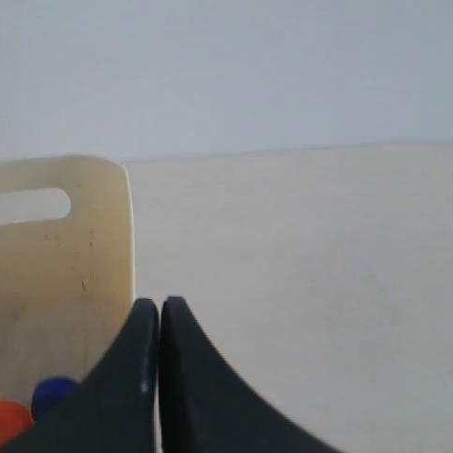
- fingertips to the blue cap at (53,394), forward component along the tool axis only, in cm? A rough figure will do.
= 14
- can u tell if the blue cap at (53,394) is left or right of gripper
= left
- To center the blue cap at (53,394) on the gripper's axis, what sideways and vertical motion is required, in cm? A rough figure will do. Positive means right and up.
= (-7, -14)
